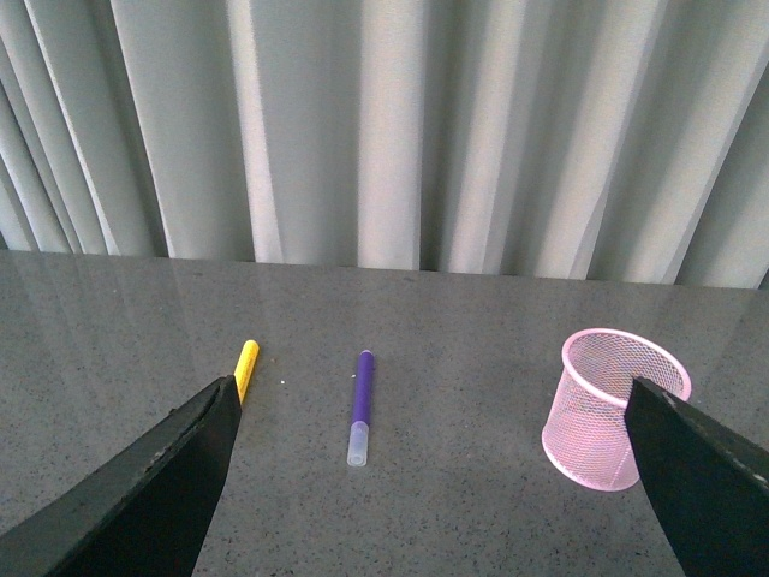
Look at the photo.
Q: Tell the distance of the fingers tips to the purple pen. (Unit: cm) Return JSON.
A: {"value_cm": 36.6}
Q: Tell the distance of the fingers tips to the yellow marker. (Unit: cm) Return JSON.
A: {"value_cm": 39.6}
